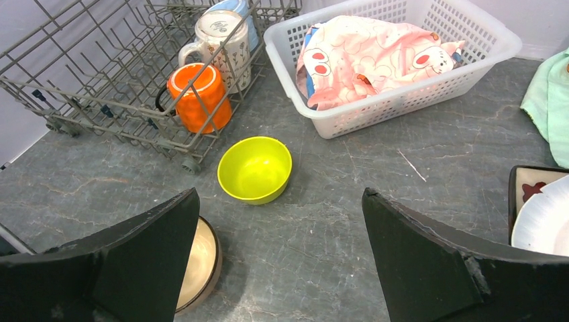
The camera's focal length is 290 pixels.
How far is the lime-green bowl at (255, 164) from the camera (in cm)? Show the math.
True span ≈ 10.8 cm
Edges: (222, 157), (287, 180)
Span in pixels = sqrt((287 - 222)^2 + (180 - 157)^2) = 69 px
Depth = focal length * true span / span in pixels = 290 * 10.8 / 69 = 45.4 cm
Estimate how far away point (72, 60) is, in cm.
66.2
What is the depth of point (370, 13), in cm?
56.5
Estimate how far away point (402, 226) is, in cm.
9.9
